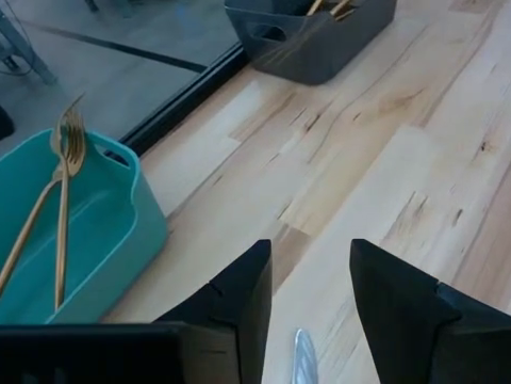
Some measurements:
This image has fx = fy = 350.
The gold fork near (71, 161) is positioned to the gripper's left.
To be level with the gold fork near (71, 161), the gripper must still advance 7 in.
